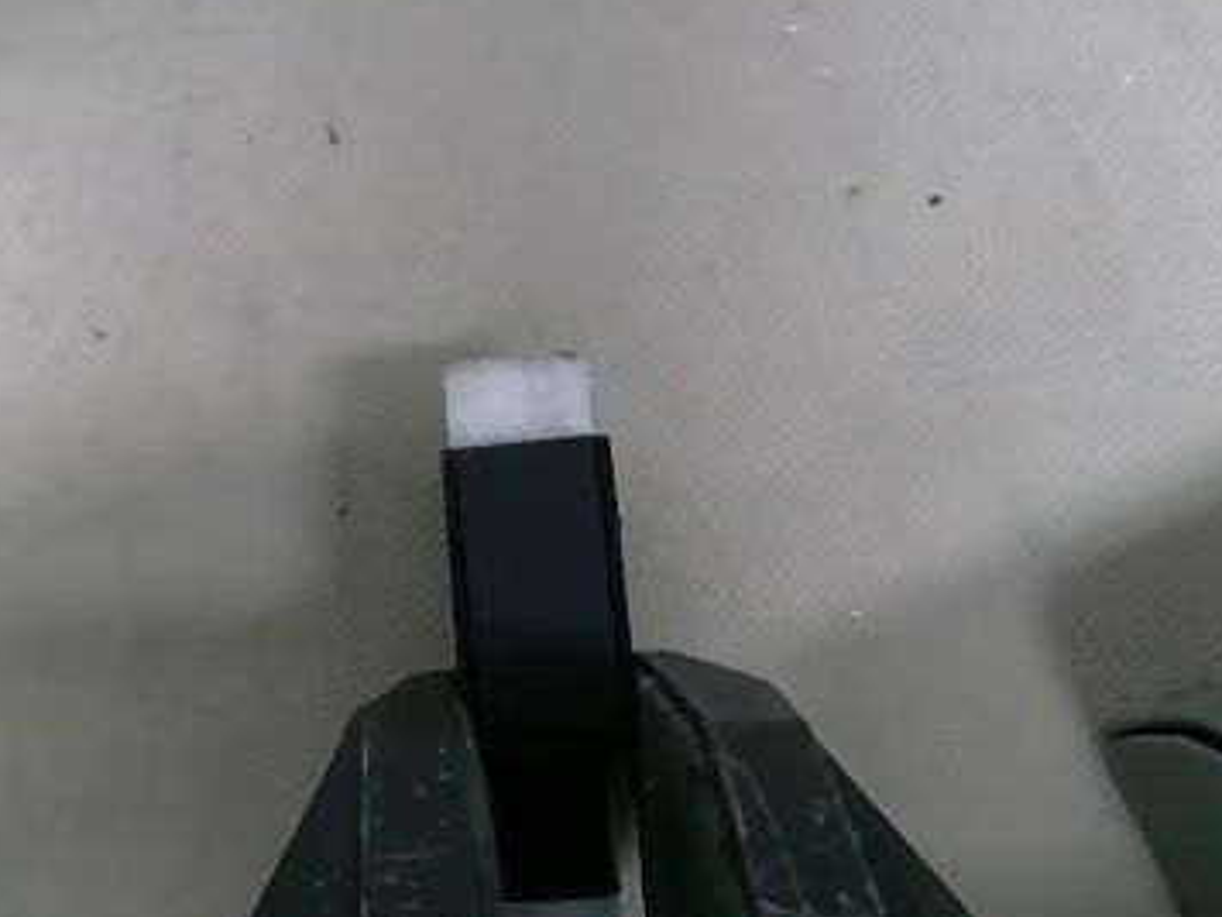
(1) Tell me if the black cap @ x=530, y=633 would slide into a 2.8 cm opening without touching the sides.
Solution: yes
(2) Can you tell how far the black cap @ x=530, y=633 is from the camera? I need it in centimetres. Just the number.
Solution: 9.4
